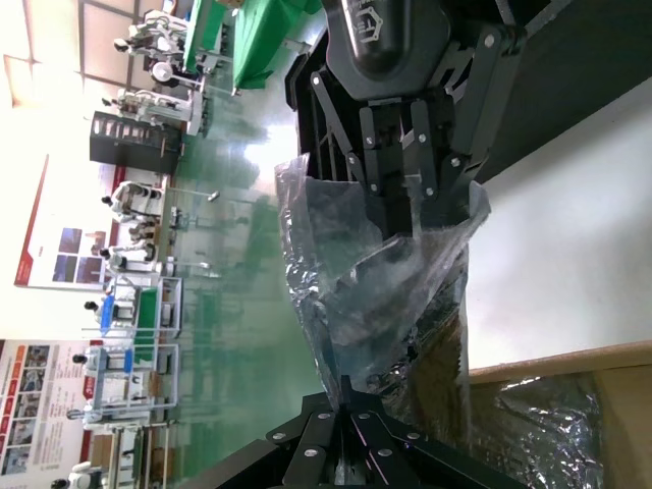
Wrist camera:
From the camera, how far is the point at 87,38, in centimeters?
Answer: 611.5 cm
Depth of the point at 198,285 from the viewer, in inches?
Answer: 221.5 in
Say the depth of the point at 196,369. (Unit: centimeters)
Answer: 517.5 cm
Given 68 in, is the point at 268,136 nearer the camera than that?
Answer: no
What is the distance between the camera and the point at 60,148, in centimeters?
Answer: 700.2 cm
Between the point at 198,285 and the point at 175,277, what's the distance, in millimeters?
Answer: 1053 mm
